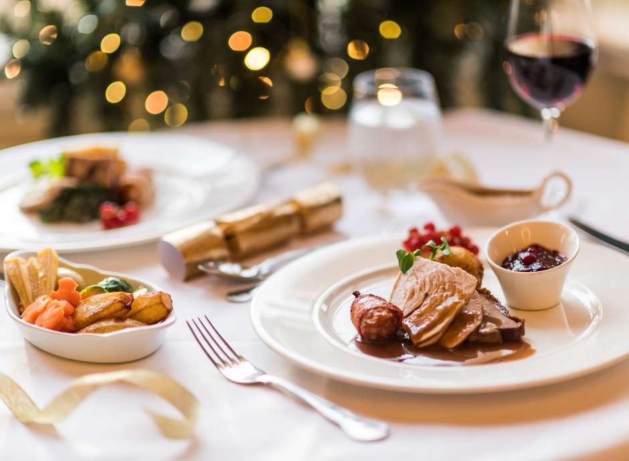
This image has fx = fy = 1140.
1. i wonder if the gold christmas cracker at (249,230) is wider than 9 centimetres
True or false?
false
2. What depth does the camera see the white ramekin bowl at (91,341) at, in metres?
0.818 metres
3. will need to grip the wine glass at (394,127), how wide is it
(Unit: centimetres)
9.4 centimetres
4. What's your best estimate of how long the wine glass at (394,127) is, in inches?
5.8 inches
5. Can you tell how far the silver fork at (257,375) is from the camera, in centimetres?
81.2 centimetres
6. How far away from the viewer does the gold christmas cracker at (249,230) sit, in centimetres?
103.4 centimetres
